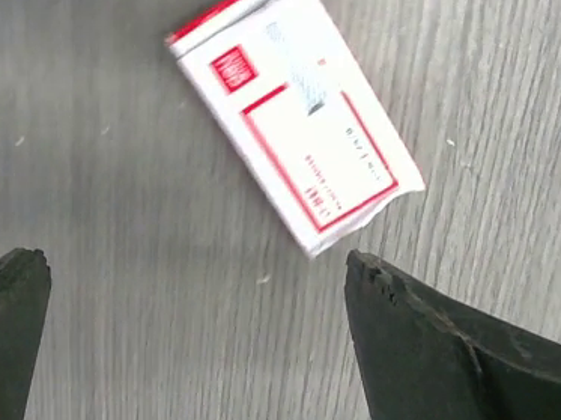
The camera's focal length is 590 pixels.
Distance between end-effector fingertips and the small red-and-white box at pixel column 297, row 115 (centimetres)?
4.8

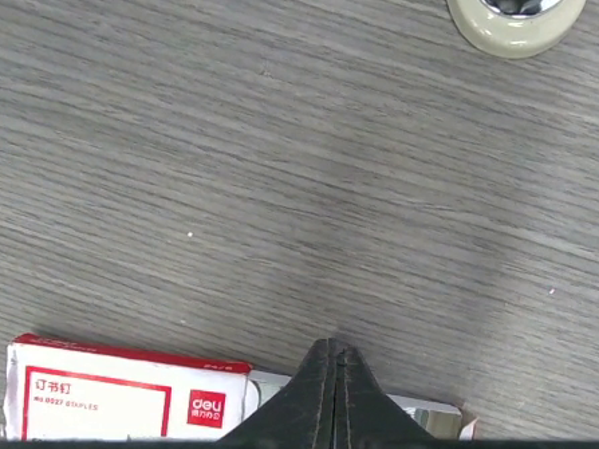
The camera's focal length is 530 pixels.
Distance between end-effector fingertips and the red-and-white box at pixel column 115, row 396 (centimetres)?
6.2

